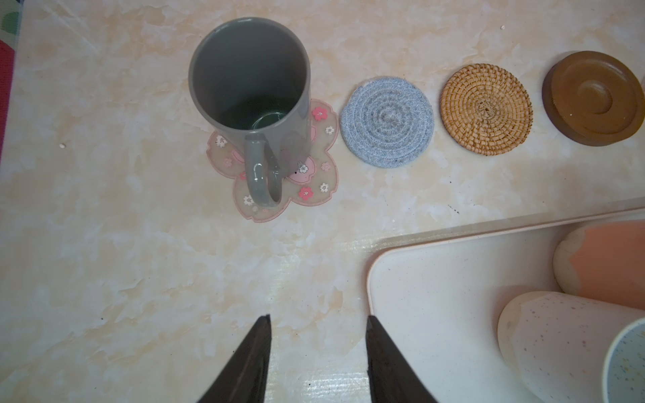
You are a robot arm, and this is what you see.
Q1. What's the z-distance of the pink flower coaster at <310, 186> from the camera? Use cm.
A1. 25.5 centimetres

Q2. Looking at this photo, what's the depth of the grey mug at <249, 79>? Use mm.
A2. 201 millimetres

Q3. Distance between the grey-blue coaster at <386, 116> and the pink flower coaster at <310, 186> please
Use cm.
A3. 11.8 centimetres

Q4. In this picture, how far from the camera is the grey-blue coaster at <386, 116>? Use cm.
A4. 26.3 centimetres

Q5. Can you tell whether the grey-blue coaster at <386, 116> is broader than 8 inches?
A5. No

